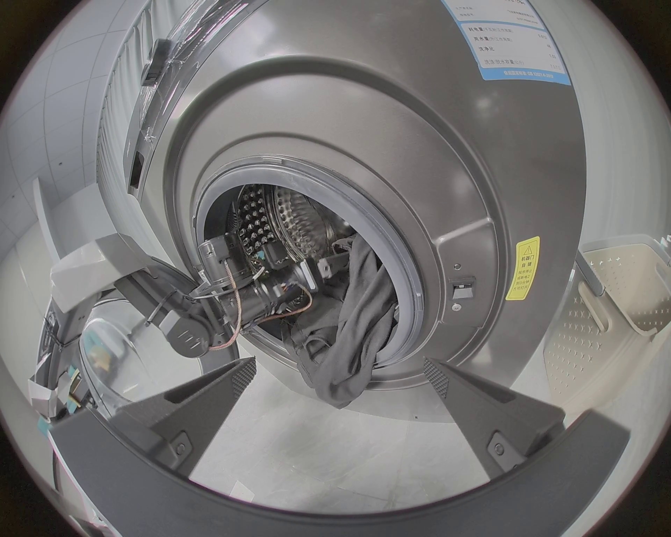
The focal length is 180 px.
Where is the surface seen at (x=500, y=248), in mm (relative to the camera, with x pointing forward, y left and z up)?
(96, -111, 13)

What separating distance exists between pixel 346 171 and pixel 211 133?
0.14 meters

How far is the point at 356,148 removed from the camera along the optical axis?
10.1 centimetres

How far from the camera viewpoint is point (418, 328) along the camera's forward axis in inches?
6.53

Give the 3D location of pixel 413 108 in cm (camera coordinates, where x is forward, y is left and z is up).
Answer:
(7.3, -4.2, 8.5)

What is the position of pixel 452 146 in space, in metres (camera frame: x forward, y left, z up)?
(0.077, -0.064, 0.067)

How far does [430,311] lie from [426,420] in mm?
416

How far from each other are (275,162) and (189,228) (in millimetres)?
205

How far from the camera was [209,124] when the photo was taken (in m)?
0.12

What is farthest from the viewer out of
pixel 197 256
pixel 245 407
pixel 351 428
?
pixel 245 407

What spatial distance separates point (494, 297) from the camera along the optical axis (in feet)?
0.38

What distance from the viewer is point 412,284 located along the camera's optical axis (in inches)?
5.52

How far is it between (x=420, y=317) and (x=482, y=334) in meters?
0.07

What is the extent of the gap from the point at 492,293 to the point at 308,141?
0.588 feet

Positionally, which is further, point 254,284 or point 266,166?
point 254,284

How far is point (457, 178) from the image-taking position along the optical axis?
8.7 cm

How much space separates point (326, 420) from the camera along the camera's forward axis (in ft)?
1.50

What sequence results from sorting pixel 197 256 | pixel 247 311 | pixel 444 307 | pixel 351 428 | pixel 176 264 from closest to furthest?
pixel 444 307, pixel 247 311, pixel 197 256, pixel 176 264, pixel 351 428

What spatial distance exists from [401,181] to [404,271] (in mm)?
66

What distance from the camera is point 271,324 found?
34.1 centimetres

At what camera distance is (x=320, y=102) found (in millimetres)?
87

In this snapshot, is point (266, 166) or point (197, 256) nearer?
point (266, 166)

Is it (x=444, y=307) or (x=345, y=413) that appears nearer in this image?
(x=444, y=307)
